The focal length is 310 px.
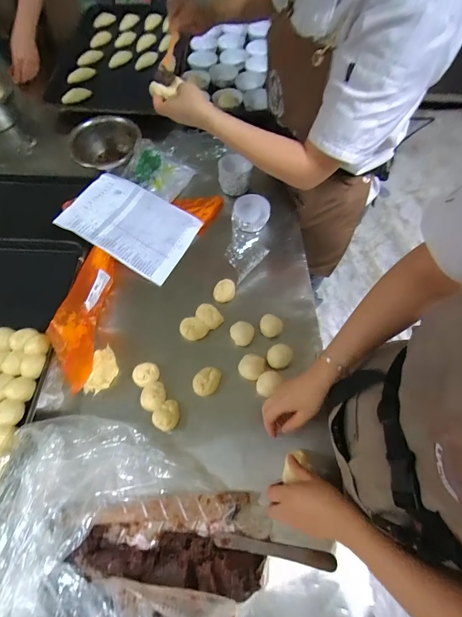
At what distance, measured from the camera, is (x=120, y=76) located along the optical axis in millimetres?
1057

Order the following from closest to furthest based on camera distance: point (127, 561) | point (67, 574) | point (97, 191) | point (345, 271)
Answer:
point (67, 574), point (127, 561), point (97, 191), point (345, 271)

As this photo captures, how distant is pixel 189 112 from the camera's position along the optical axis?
1.900 ft

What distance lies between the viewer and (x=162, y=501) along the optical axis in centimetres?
52.3

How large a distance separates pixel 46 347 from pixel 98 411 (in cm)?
16.7

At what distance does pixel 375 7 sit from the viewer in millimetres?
417

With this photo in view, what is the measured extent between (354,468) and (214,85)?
3.894 feet

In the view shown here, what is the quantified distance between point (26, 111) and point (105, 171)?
449 mm

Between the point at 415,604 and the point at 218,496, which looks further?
the point at 218,496

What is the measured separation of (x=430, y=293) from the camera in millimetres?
440

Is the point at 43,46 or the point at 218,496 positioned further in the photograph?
the point at 43,46

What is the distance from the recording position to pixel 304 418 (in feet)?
1.644

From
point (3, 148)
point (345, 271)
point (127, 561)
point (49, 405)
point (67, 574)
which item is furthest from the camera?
point (345, 271)

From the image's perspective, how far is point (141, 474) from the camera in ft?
1.777

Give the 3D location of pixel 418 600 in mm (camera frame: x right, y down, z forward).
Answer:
(206, 321, 336)

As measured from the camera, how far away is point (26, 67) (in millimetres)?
999

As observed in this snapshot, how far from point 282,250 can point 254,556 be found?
2.068 feet

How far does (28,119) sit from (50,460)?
1.058 meters

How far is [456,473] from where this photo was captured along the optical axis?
0.247m

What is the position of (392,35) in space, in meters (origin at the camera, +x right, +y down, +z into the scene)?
(0.220, -0.372, 0.416)

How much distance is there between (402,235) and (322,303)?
751 mm

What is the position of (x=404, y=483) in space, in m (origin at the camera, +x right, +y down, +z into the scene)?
(0.196, 0.197, 0.346)

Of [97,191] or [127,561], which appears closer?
[127,561]
